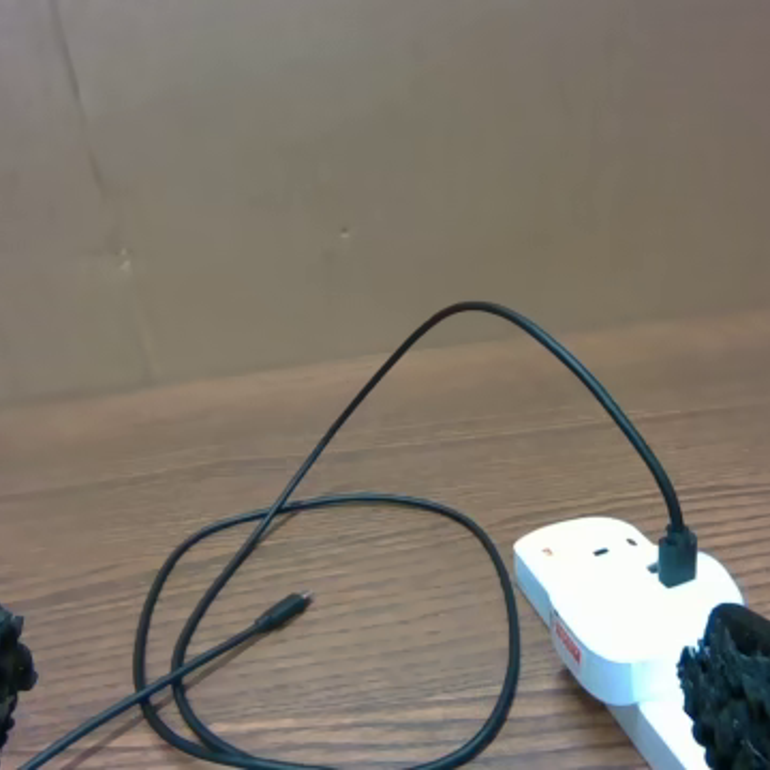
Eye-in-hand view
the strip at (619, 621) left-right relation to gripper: right
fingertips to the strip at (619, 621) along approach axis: 12.5 centimeters
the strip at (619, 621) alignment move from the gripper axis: 9.3 centimeters right, then 11.6 centimeters down
